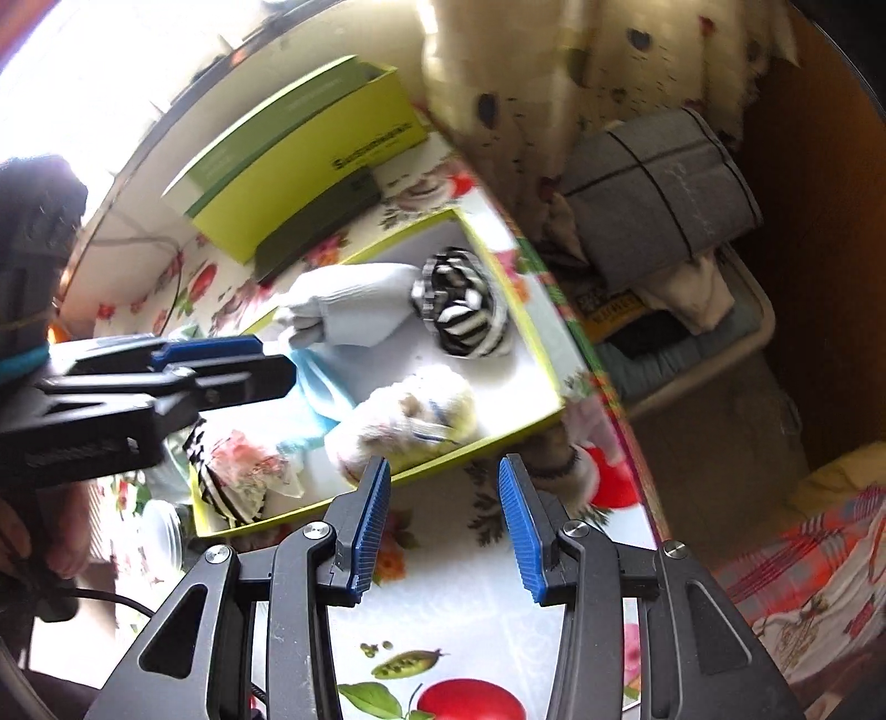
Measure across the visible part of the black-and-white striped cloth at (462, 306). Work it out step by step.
Physical size ≈ 7.4 cm
Edges: (428, 258), (497, 355)
Apparent size = sqrt((497 - 428)^2 + (355 - 258)^2) = 119 px
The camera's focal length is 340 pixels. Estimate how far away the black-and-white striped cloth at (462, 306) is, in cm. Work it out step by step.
Depth = focal length * physical size / apparent size = 340 * 7.4 / 119 = 21.1 cm
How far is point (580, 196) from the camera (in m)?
0.399
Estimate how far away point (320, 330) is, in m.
0.207
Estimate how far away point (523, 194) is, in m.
0.371
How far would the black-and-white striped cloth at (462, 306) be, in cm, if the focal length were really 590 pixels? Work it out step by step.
Depth = focal length * physical size / apparent size = 590 * 7.4 / 119 = 36.7 cm
